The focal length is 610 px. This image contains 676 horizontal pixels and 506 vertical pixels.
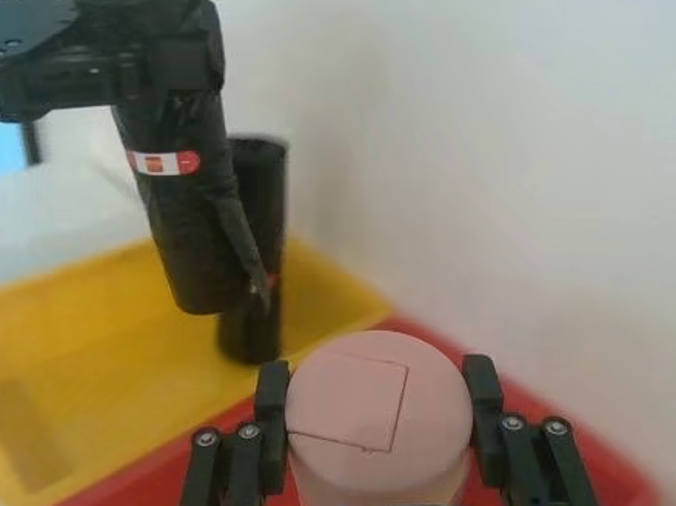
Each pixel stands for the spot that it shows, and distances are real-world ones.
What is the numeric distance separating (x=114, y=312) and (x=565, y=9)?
13.89 inches

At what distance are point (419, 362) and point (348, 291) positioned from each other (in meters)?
0.259

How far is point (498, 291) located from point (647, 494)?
0.416 ft

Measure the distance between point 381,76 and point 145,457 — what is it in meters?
0.248

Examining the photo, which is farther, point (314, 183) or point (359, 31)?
point (314, 183)

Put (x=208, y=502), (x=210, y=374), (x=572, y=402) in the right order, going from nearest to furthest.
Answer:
1. (x=208, y=502)
2. (x=572, y=402)
3. (x=210, y=374)

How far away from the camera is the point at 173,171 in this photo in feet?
0.884

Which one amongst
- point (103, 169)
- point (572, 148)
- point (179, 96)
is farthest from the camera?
point (103, 169)

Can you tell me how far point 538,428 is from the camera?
0.152 meters

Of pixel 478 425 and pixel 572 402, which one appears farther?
pixel 572 402

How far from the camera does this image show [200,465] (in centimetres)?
14.3

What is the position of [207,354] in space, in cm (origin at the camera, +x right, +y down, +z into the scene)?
(-9.5, 7.4, 44.3)

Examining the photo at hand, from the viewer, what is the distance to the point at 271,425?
0.514 ft

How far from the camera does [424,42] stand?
33.3 cm

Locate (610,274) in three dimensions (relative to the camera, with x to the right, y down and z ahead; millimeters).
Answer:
(133, 11, 292)

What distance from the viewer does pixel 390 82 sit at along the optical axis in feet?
1.185

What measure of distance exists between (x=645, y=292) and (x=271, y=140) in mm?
235

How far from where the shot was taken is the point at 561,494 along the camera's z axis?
0.444 feet

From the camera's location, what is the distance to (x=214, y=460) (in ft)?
0.472

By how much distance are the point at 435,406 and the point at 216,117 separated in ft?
0.547

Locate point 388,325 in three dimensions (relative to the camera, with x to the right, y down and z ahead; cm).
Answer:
(3.3, 4.7, 39.6)

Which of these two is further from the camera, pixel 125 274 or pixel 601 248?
pixel 125 274

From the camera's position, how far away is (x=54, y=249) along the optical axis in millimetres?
545
